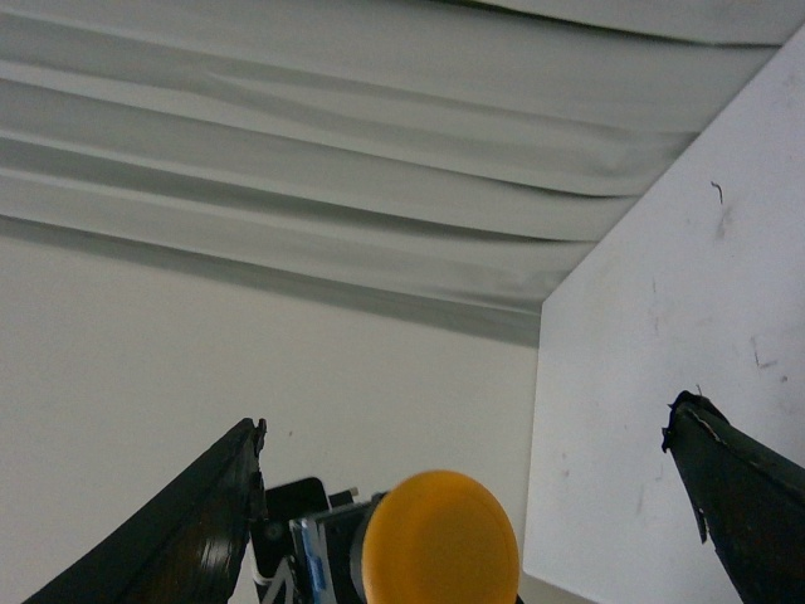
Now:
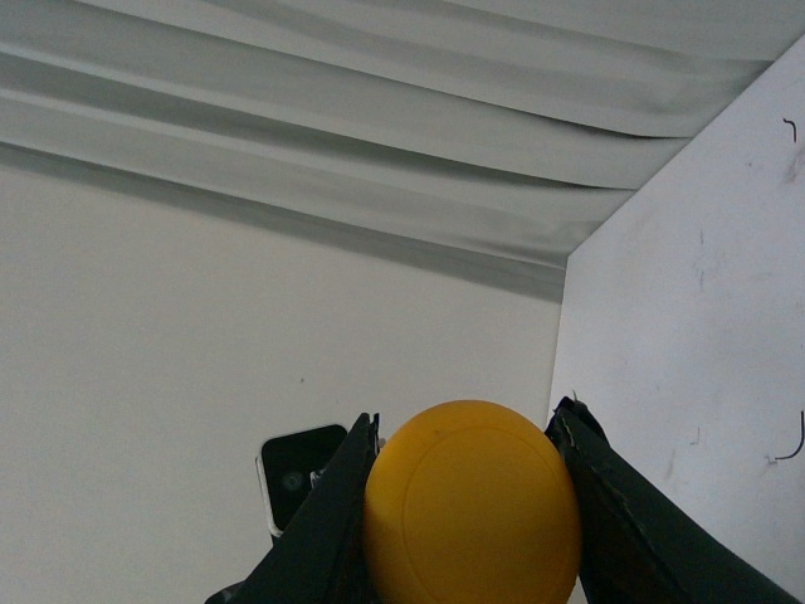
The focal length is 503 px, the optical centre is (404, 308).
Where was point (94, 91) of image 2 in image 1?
[93, 169]
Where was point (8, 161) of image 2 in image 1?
[4, 231]
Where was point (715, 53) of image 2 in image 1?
[648, 127]
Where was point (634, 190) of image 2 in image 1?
[595, 242]
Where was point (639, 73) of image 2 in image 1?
[586, 144]
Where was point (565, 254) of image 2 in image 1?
[539, 301]
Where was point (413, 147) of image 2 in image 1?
[389, 211]
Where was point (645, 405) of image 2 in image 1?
[616, 444]
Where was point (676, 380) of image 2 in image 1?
[641, 419]
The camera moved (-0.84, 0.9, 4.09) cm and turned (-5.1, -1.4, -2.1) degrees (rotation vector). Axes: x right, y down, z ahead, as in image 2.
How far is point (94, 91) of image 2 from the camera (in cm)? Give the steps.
In image 1: (93, 169)
Lens distortion: small
Without the rotation = (93, 169) rotated by (5.1, 1.4, 2.1) degrees = (107, 111)
Parallax in y = 111 - 91 = 20 px
Pixels from centre = 111 - 308 = -197 px
Depth = (focal length · move down - pixels from centre · move ahead) / parallax = (503 · 0.9 - (-197) · 4.09) / 20 = (452.7 - (-805.73)) / 20 = 1258.43 / 20 = 62.9 cm
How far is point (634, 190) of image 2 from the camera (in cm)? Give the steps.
In image 1: (595, 242)
Lens distortion: small
Without the rotation = (595, 242) rotated by (5.1, 1.4, 2.1) degrees = (615, 202)
Parallax in x = 615 - 634 = -19 px
Pixels from centre = 615 - 404 = 211 px
Depth = (focal length · move right - pixels from centre · move ahead) / parallax = (503 · (-0.84) - 211 · 4.09) / (-19) = (-422.52 - 862.99) / (-19) = -1285.51 / (-19) = 67.7 cm
